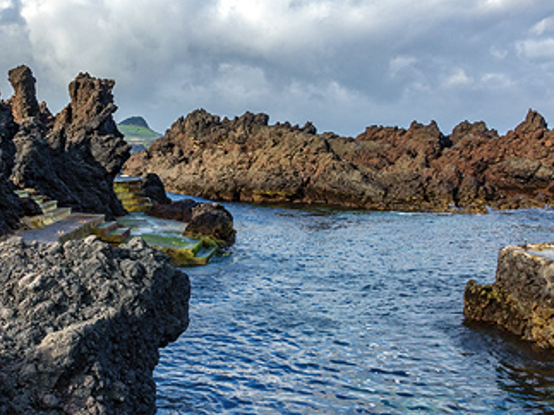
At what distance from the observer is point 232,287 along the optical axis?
15.9 m

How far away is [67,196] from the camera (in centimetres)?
2075

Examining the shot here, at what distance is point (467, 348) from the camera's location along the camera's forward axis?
454 inches

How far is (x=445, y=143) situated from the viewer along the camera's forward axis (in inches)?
2543

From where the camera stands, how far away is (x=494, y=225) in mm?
34641

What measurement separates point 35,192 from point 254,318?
8.67 metres

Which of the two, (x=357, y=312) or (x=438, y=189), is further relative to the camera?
(x=438, y=189)

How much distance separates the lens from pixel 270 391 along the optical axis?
28.2 ft

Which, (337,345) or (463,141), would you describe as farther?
(463,141)

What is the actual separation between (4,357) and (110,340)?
794mm

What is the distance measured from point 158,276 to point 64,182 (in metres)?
18.8

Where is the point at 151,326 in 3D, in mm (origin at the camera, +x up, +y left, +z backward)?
(-1046, 1098, -5097)

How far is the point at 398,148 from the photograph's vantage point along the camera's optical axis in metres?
60.6

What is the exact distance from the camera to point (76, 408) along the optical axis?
358 cm

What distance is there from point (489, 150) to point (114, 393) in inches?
2458

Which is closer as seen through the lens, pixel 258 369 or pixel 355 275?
pixel 258 369

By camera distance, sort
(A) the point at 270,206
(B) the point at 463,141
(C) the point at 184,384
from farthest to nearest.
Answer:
(B) the point at 463,141, (A) the point at 270,206, (C) the point at 184,384

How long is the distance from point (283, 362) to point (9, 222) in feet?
24.4

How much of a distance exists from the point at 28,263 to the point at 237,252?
57.3 feet

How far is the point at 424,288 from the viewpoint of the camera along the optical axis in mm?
16944

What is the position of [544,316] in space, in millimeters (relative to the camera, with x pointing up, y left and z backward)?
(-2049, -4956, -11873)

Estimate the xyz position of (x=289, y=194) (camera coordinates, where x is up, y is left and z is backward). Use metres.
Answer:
(1.13, -0.96, -53.30)

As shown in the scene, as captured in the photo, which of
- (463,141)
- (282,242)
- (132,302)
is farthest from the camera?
(463,141)
